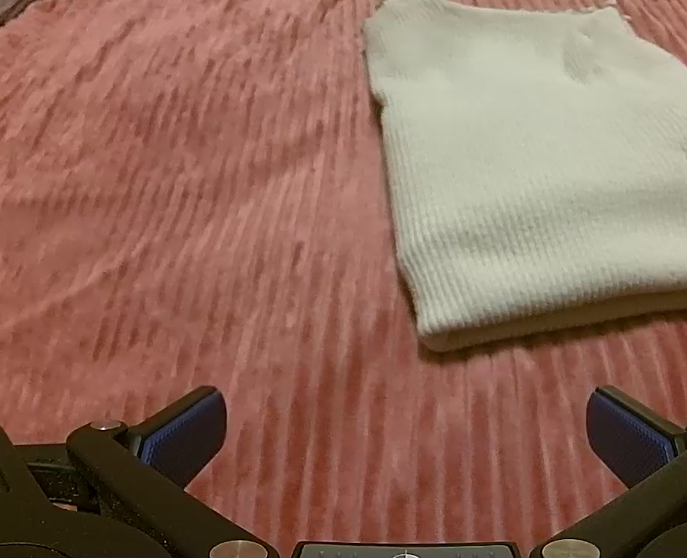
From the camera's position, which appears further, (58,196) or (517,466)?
(58,196)

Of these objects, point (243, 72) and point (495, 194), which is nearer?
point (495, 194)

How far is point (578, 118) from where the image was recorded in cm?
30.2

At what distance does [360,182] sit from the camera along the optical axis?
35.9cm

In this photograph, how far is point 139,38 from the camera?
1.743 ft

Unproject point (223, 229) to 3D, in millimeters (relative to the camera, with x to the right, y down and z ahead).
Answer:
(-81, -32, 372)

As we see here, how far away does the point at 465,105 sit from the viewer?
1.085 ft

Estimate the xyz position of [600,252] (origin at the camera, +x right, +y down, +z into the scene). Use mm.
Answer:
(124, -12, 253)

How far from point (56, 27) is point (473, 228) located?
0.646 meters

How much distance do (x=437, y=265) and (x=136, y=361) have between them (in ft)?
0.596

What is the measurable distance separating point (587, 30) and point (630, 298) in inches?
8.69

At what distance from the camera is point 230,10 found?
0.533 meters

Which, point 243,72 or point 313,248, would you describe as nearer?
point 313,248

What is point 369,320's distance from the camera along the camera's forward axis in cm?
29.6

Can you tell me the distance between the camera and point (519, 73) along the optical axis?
1.160 feet

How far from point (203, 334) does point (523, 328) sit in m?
0.176

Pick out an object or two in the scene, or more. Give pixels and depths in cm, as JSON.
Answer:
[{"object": "white knit garment", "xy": [561, 164], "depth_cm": 27.7}, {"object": "pink ribbed bedspread", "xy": [139, 179], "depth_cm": 41.8}]

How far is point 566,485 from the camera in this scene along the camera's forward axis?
227mm
